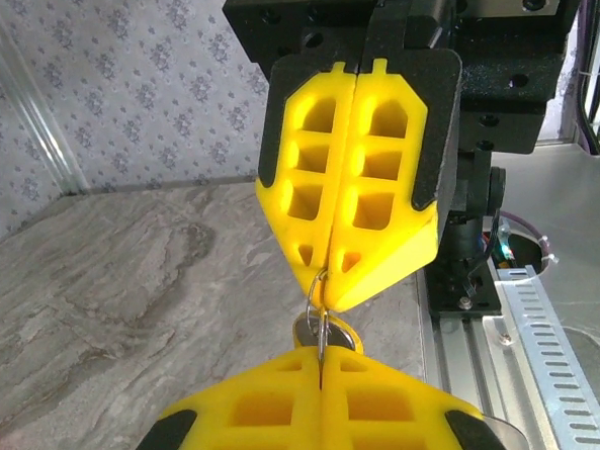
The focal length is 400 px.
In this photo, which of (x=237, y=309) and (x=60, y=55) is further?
(x=60, y=55)

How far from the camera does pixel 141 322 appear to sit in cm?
47.6

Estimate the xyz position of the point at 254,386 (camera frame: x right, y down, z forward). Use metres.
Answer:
(-0.008, 0.029, 0.072)

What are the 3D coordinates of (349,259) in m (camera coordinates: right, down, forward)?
(0.013, 0.009, 0.105)

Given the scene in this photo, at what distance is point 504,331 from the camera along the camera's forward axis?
0.373m

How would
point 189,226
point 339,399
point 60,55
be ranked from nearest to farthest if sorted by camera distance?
point 339,399 → point 189,226 → point 60,55

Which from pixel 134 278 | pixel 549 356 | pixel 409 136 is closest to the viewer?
pixel 409 136

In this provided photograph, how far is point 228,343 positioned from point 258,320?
4.1 centimetres

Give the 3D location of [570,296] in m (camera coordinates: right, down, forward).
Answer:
(0.275, 0.073, 0.391)

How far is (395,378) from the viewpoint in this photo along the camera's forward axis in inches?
2.89

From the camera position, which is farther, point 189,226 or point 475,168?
point 189,226

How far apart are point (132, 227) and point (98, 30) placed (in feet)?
1.201

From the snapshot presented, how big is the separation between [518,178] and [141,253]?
1.920 ft

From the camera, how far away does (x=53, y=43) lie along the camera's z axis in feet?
2.453

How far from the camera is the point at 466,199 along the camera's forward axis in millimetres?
373

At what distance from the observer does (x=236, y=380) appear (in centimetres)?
7.5

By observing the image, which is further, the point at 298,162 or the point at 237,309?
the point at 237,309

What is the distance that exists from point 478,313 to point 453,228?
0.092 meters

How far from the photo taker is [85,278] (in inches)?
22.58

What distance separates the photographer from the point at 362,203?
0.106 metres

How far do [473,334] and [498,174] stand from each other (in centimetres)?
15.6

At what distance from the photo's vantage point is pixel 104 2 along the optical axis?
69.2 centimetres

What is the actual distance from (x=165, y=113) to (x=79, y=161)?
25.6cm
